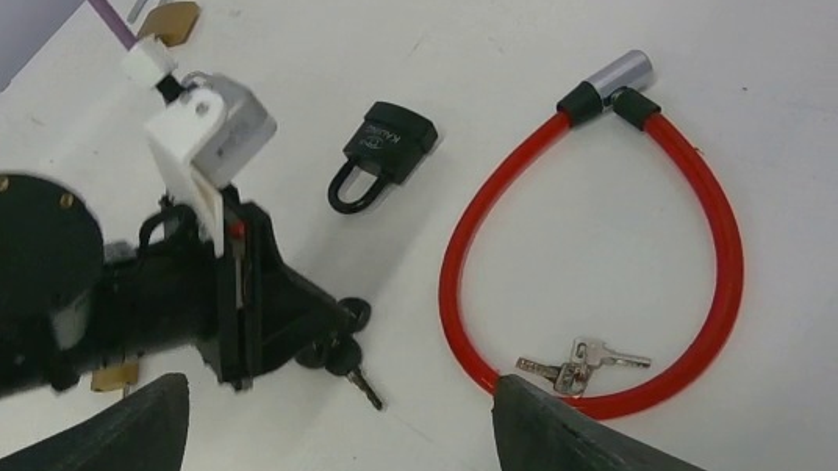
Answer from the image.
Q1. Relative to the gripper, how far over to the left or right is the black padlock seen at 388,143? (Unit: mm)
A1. Right: 32 mm

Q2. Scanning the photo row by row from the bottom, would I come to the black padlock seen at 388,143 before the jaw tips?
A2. No

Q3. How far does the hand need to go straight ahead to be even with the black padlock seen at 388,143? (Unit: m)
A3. About 0.294 m

